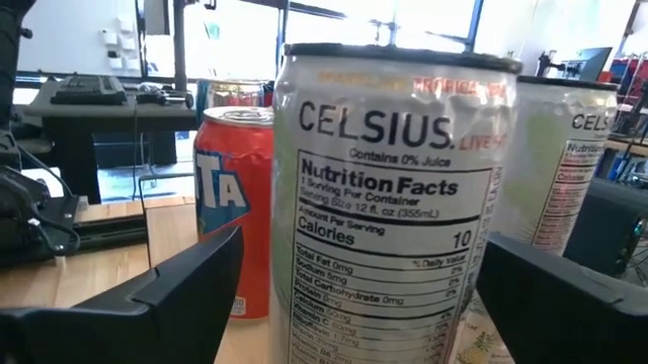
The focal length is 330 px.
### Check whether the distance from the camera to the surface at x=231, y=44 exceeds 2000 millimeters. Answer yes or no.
Yes

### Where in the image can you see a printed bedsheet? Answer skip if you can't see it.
skip

